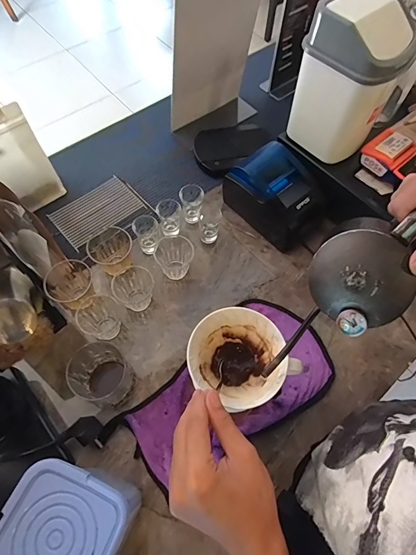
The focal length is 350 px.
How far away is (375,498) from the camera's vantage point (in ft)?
0.878

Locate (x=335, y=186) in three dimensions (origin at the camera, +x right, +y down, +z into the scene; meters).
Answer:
(0.233, -0.165, 0.632)

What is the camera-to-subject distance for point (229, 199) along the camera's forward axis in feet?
2.293

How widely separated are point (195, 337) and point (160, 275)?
0.271 meters

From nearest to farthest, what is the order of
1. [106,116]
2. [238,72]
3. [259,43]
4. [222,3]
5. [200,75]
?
[222,3] < [200,75] < [238,72] < [106,116] < [259,43]

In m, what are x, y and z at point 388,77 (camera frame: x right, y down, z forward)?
(0.256, -0.284, 0.493)

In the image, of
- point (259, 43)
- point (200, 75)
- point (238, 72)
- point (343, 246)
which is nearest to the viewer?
point (343, 246)

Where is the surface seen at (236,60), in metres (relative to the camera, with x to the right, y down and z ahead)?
(0.064, -0.480, 0.768)

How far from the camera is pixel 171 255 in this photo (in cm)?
64.1

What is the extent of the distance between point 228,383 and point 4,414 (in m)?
0.341

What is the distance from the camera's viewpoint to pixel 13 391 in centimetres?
52.1

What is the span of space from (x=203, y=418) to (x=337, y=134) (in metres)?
0.517

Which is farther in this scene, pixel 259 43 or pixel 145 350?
pixel 259 43

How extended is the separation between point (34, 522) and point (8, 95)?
8.846 feet

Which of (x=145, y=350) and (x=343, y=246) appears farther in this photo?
(x=145, y=350)

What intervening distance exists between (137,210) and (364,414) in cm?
49.1

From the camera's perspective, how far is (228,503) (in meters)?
0.278

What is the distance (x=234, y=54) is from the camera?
0.746 meters

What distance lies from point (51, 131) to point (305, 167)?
5.559 feet

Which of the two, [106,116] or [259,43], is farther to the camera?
[259,43]

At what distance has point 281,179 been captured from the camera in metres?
0.657

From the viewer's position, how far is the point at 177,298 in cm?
64.3

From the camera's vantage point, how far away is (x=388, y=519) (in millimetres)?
243
